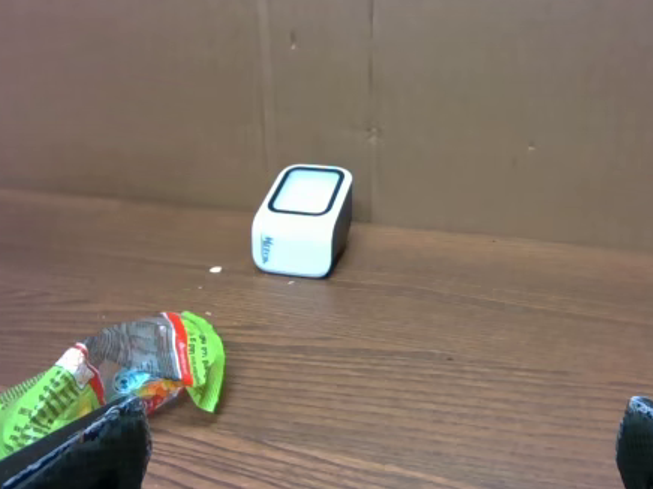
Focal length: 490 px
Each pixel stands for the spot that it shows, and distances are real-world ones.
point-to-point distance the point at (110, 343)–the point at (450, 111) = 17 inches.
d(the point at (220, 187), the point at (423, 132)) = 12 inches.
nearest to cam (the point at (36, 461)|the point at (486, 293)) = The point at (36, 461).
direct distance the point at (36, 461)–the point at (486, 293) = 18 inches.
